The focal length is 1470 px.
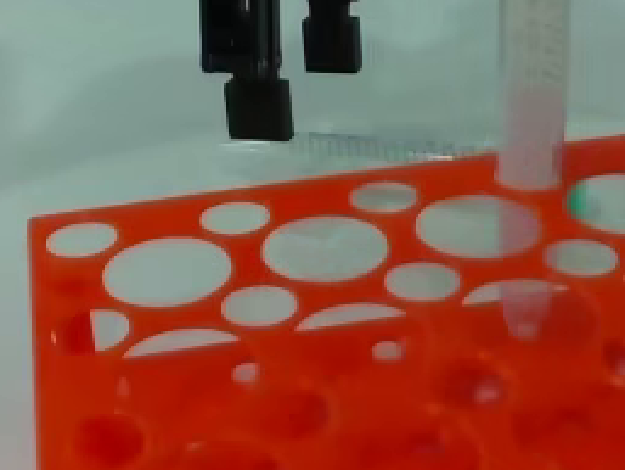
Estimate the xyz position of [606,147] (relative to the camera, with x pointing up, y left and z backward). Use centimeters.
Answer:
(2.1, -7.1, -35.6)

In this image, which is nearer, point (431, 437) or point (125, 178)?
point (431, 437)

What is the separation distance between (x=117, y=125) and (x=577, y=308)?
25.2cm

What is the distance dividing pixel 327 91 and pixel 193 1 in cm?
10.2

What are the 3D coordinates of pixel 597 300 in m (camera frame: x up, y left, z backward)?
(-0.014, -0.060, -0.316)

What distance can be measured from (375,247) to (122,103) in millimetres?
216

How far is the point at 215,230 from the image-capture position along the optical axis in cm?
34.2

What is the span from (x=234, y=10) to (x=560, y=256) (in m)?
0.132

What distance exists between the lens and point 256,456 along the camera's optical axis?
29.1cm

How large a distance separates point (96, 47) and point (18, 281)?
161 millimetres

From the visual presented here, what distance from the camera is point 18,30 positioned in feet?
1.963

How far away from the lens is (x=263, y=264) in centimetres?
32.6

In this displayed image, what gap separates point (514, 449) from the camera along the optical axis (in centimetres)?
28.9

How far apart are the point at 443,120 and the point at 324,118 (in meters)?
0.043

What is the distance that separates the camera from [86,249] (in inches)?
13.59

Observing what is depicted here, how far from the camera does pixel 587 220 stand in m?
0.346

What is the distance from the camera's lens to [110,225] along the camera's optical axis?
34.3cm

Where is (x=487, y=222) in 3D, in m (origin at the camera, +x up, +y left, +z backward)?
(0.003, -0.042, -0.350)

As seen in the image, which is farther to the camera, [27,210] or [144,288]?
[27,210]

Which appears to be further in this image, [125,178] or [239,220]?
[125,178]

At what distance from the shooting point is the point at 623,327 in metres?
0.310
